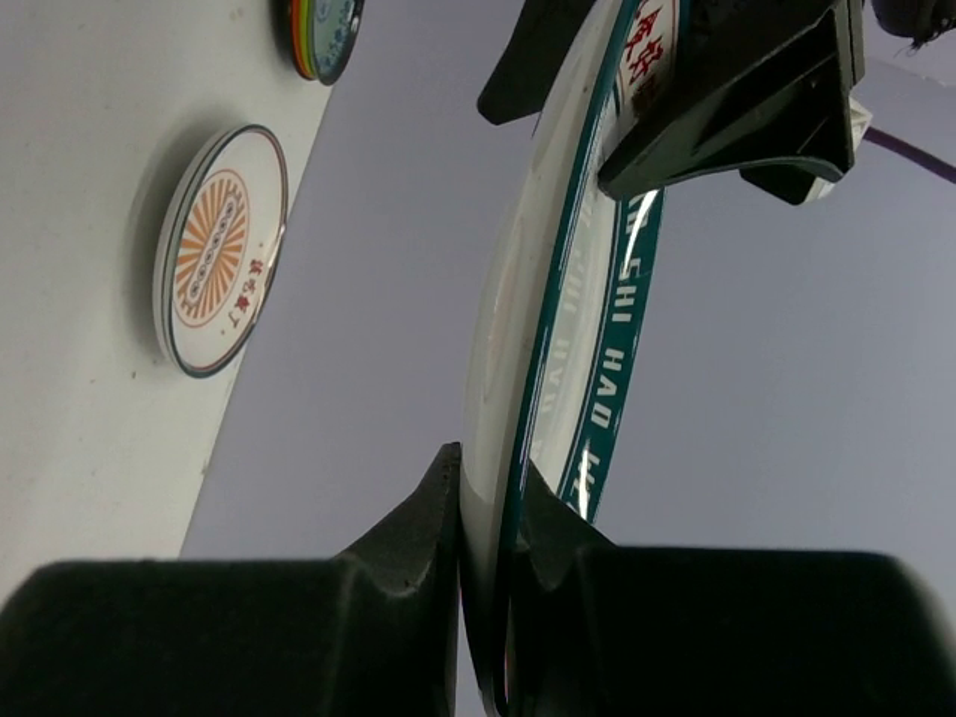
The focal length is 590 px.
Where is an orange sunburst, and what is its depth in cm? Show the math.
Pixel: (217, 223)
Endpoints: (193, 325), (231, 172)
Size in the image = √((231 - 193)² + (325 - 172)²) = 158 px
Physical size ≈ 12.2 cm
Distance from the camera = focal length × physical size / size in the image = 590 × 12.2 / 158 = 45.6 cm
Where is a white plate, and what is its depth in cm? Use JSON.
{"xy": [532, 327], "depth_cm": 9.3}
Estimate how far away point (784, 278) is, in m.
0.606
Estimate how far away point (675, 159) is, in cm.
18.5
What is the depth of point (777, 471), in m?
0.594
